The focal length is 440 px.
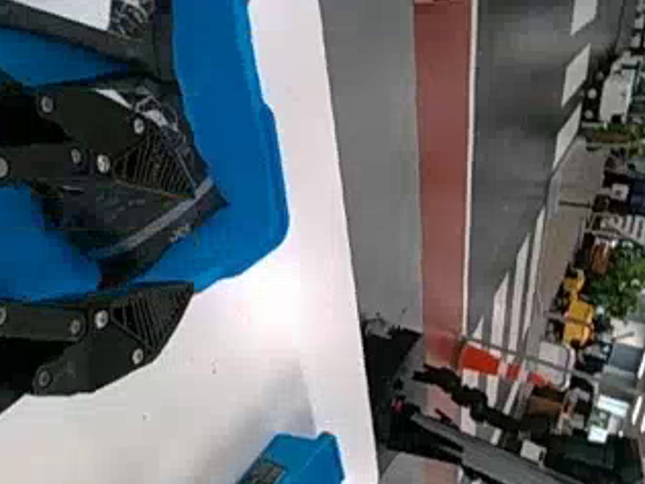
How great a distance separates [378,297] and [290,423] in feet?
6.243

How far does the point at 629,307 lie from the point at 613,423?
2673 mm

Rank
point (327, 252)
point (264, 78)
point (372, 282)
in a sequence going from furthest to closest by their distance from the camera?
point (372, 282) > point (327, 252) > point (264, 78)

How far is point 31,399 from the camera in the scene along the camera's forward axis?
1.073 ft

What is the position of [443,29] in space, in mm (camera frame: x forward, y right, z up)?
(2530, 704, 1233)

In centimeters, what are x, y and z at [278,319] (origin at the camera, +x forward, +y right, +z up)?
(54.8, -5.4, -9.6)

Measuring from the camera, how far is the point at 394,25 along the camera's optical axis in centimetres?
207.6

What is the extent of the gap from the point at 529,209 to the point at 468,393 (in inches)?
166.94

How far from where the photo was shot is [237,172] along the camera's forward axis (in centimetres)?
39.1

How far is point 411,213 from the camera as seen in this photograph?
264.1 centimetres

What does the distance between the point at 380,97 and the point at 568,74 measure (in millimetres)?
5278

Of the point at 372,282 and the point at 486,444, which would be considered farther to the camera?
the point at 372,282

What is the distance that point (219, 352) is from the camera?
47.5cm

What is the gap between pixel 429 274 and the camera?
121.07 inches

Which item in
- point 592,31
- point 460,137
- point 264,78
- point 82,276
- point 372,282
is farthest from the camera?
point 592,31

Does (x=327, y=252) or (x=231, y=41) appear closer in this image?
(x=231, y=41)

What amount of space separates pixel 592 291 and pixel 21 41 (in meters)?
11.748

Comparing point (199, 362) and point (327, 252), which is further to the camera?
point (327, 252)

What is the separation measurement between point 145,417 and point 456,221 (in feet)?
10.355

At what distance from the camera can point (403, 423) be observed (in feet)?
6.800

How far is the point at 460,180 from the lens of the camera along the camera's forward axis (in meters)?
3.236

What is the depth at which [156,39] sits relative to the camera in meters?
0.316

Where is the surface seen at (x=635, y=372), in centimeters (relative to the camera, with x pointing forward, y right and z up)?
(1037.7, 755.6, -315.9)
